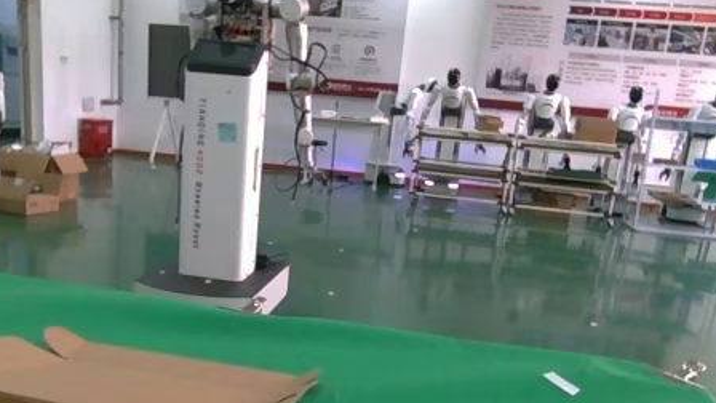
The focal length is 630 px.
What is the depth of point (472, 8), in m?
6.021
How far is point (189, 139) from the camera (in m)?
2.520
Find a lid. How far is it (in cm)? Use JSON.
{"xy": [135, 386], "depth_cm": 56.3}
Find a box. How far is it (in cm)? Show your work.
Position in the image: (593, 130)
Opposite edges: (576, 130), (616, 130)
Apparent size = 616 - 576 = 40 px
True size ≈ 34.1 cm
Depth = focal length × true size / apparent size = 630 × 34.1 / 40 = 537.1 cm
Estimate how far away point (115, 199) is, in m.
5.173
